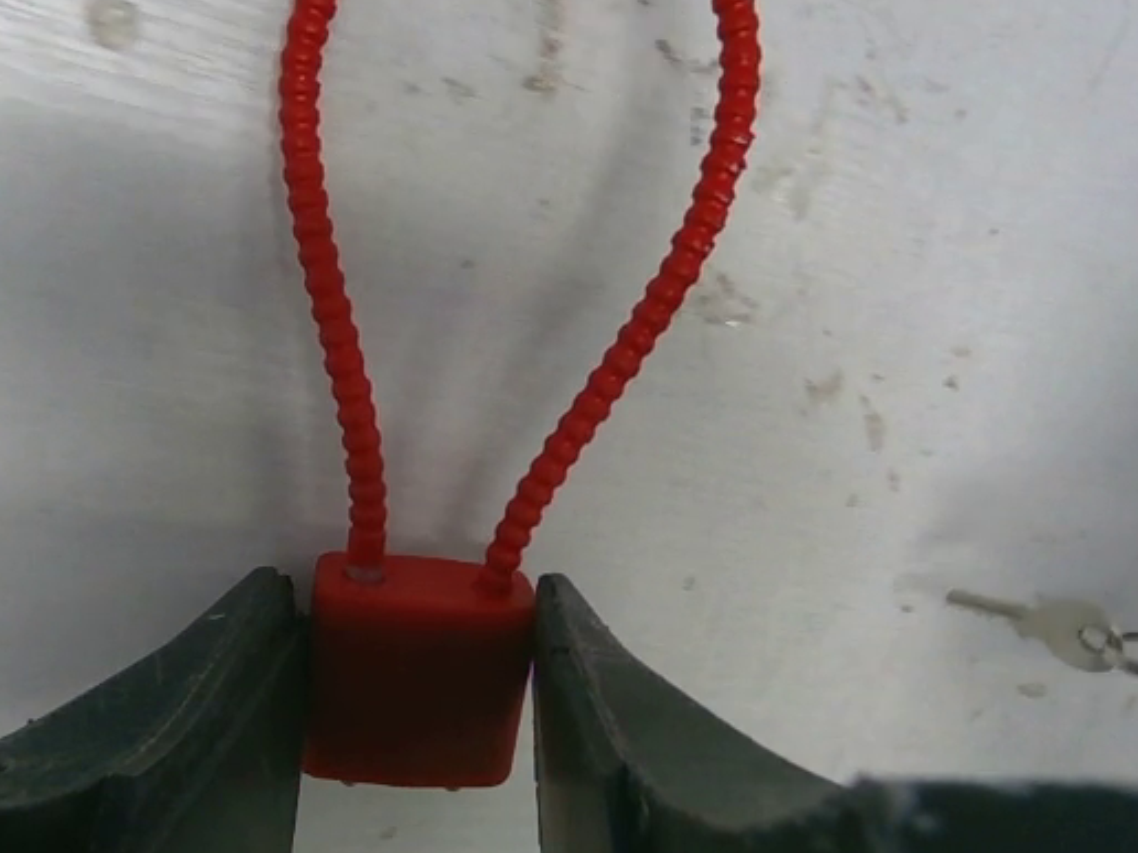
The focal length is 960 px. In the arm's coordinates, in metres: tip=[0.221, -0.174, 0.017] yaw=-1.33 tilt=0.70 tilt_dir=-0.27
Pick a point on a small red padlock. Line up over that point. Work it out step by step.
Small red padlock: at (417, 682)
Going straight down, the gripper lands at: (414, 591)
Gap right in the picture ≈ -0.004 m
Gap up in the picture ≈ -0.008 m
Picture right, in the arm's axes = (cos(yaw), sin(yaw)) = (cos(-1.33), sin(-1.33)) = (0.238, -0.971)
Picture up, in the arm's axes = (-sin(yaw), cos(yaw)) = (0.971, 0.238)
Move = gap right × picture right + gap up × picture up = -0.004 × (0.238, -0.971) + (-0.008) × (0.971, 0.238) = (-0.009, 0.002) m
Target = tip + move = (0.221, -0.174) + (-0.009, 0.002) = (0.212, -0.172) m
Length of the move = √((-0.009)² + 0.002²) = 0.009 m
Already lined up (within 0.02 m)? 0.009 < 0.02, so yes
